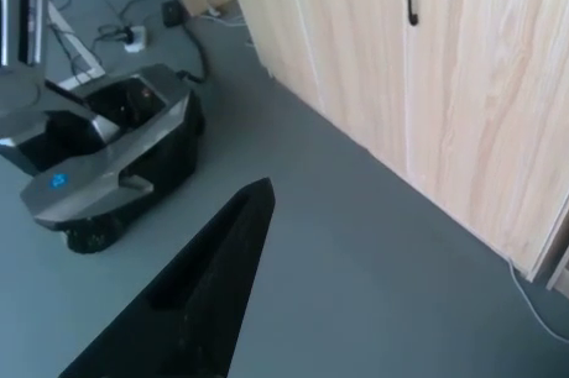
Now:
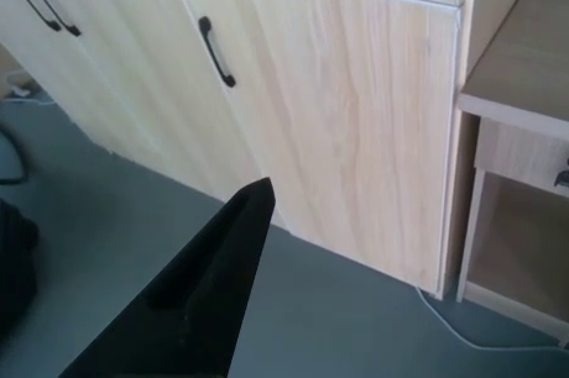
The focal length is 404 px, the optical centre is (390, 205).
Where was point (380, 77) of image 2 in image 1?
[563, 35]
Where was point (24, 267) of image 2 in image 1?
[193, 146]
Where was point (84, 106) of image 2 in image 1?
[269, 27]
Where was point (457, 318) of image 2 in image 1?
[542, 304]
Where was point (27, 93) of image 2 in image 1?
[218, 14]
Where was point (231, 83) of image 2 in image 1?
[414, 21]
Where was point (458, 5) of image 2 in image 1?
out of view
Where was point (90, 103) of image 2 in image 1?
[276, 25]
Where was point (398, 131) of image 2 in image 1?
[560, 93]
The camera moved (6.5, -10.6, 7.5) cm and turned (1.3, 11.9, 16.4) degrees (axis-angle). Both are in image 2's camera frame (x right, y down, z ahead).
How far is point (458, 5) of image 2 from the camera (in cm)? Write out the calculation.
Match in image 1: out of view, so can't triangulate
Depth by eye ~ 43.5 cm
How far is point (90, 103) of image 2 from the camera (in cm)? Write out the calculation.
Match in image 1: (276, 25)
Lens distortion: small
With the camera's turn undone = (276, 25) rotated by (-1.3, -11.9, -16.4) degrees = (130, 74)
Shift in x = 130 - 90 = 40 px
Pixels from centre = 130 - 390 = -260 px
Depth = (focal length * move right - pixels from centre * move ahead) / shift = (404 * 6.5 - (-260) * 7.5) / 40 = (2626 - (-1950)) / 40 = 4576 / 40 = 114.4 cm
